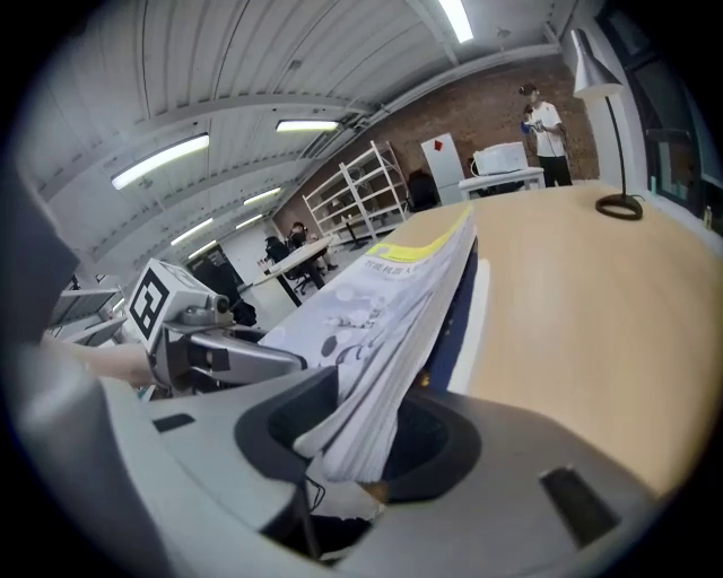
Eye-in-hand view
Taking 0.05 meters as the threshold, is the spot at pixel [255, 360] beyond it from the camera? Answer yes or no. yes
